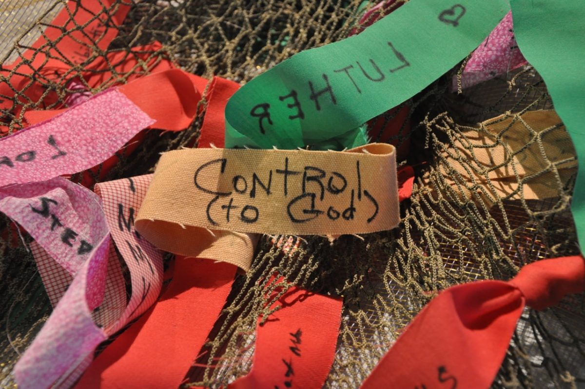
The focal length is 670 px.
(1) Measure the straight-line distance from the tan ribbon loop at [269, 195] to point [583, 165]. I need it in centimetres. Tell me briefly.
Solution: Straight line: 14.6 centimeters.
(2) Does the tan ribbon loop at [269, 195] or point [11, 18] sit farther from the camera? Tell me briefly.
Solution: Looks like point [11, 18].
(3) Depth estimate for point [583, 165], please. I need it in centimetres. Tell me briefly.
Solution: Somewhere near 29.8 centimeters.
